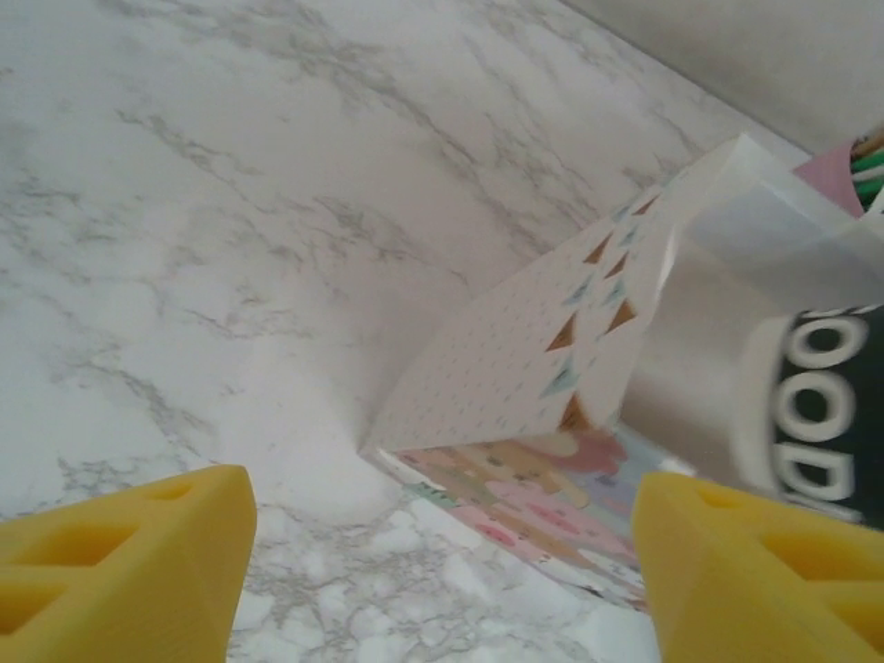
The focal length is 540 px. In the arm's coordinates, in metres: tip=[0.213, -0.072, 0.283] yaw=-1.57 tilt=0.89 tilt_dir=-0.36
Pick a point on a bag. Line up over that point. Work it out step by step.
Bag: at (525, 359)
Where the gripper would land: (269, 495)
Gap right in the image: about 0.064 m
Gap up in the image: about 0.050 m
Image right, in the arm's axes = (cos(yaw), sin(yaw)) = (cos(-1.57), sin(-1.57)) = (0.001, -1.000)
Image up, in the arm's axes = (-sin(yaw), cos(yaw)) = (1.000, 0.001)
Move = gap right * image right + gap up * image up = 0.064 * (0.001, -1.000) + 0.050 * (1.000, 0.001) = (0.050, -0.064) m
Goal = tip + move = (0.213, -0.072) + (0.050, -0.064) = (0.263, -0.136) m
Distance to move = sqrt(0.050^2 + (-0.064)^2) = 0.081 m
Lined up already (within 0.02 m)? 0.081 >= 0.02, so no
